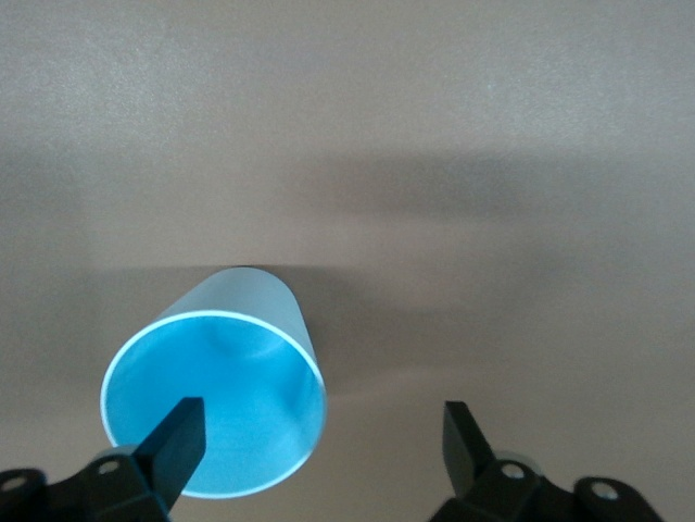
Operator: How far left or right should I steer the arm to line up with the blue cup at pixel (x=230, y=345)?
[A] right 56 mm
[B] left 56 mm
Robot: B
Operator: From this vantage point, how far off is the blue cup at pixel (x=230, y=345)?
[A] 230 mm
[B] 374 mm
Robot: A
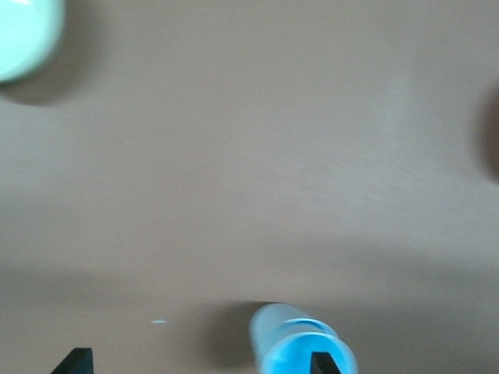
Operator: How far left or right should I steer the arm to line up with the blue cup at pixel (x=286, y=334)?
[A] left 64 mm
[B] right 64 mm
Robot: B
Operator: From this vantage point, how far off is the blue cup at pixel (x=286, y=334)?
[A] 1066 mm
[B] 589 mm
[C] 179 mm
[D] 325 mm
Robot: D
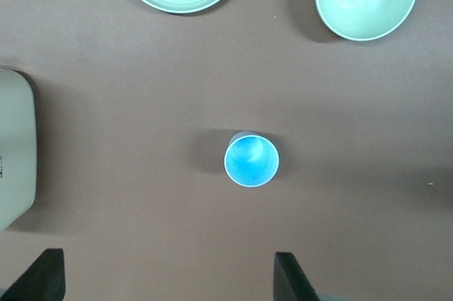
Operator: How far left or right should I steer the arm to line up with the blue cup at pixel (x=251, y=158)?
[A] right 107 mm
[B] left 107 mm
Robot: A
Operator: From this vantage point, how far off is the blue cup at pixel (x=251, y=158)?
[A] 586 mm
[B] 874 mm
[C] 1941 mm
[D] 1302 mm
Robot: A
